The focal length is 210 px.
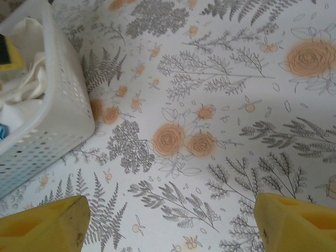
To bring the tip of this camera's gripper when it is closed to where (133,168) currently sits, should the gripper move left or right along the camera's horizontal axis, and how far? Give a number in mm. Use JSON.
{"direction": "left", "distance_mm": 46}

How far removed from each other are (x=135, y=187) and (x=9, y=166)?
16.6 cm

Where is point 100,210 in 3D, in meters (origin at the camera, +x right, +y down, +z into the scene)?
(-0.084, 0.102, 0.247)

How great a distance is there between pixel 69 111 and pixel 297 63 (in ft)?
0.830

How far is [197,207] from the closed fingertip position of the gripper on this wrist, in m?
0.119

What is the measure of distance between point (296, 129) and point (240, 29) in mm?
146

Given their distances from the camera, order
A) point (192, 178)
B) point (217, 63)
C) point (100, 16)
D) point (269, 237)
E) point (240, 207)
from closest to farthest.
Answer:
point (269, 237) < point (240, 207) < point (192, 178) < point (217, 63) < point (100, 16)

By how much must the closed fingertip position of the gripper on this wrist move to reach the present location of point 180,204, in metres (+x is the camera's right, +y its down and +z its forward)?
(0.010, 0.044, 0.116)

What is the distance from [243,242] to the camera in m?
0.174

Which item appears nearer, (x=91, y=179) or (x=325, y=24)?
(x=325, y=24)

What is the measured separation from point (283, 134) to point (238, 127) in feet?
0.138

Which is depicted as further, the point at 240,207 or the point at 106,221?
the point at 106,221

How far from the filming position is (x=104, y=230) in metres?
0.234

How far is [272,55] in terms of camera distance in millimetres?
226

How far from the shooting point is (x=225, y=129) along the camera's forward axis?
0.717 ft

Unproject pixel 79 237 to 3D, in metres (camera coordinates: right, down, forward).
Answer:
(-0.038, 0.047, 0.086)

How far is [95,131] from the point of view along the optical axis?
0.989ft

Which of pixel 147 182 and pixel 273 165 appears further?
pixel 147 182

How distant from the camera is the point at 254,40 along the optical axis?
24.3cm

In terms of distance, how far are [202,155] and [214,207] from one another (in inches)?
2.09

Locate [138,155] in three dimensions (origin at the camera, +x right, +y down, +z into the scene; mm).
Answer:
(-38, 36, 253)

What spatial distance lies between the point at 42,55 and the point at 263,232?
354mm

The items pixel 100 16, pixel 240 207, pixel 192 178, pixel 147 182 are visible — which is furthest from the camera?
pixel 100 16

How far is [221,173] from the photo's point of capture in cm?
20.3

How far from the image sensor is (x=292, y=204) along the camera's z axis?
77 millimetres

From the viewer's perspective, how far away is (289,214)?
0.070 metres

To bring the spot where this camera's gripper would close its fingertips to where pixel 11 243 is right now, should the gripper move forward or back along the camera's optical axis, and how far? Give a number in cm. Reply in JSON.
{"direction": "back", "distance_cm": 3.6}
